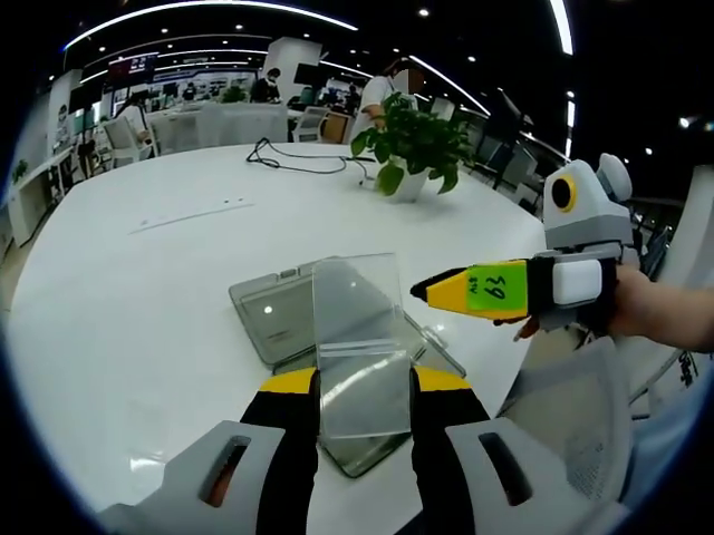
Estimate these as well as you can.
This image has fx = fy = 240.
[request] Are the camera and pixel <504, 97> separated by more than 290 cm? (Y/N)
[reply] N
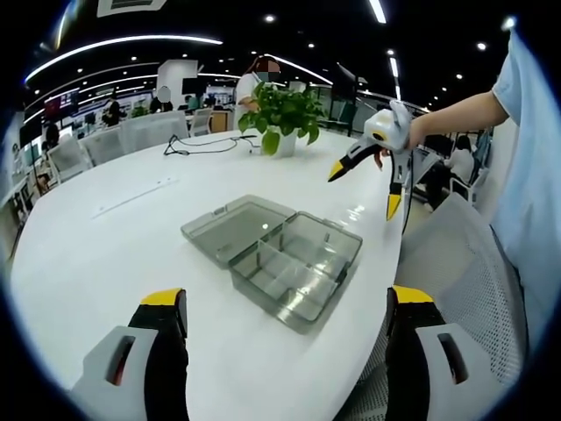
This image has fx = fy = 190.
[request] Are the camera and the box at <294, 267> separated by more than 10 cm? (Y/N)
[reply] Y
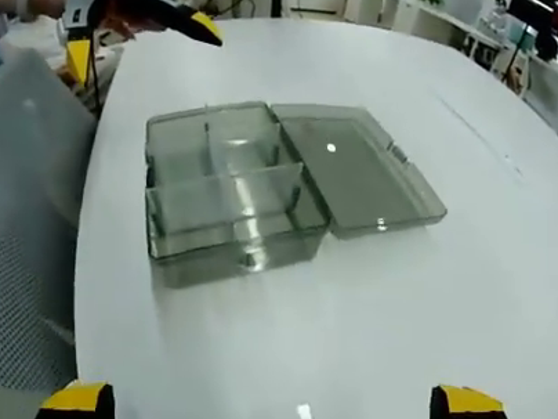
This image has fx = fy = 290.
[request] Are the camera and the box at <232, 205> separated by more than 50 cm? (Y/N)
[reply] N
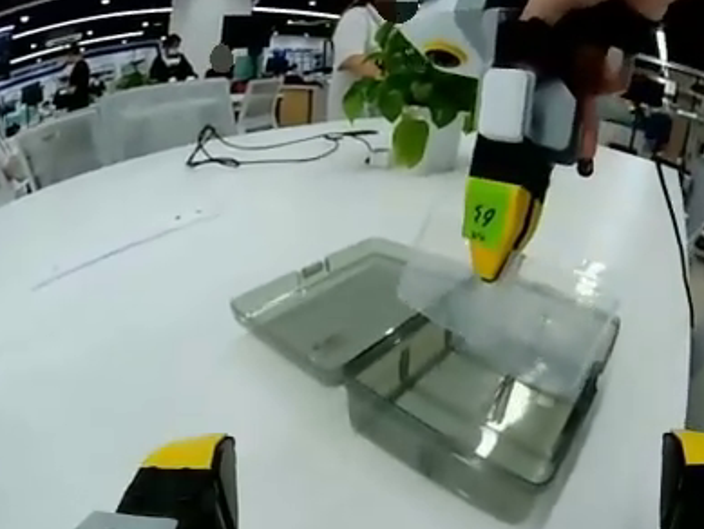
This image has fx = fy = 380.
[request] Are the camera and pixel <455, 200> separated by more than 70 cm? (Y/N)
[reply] N
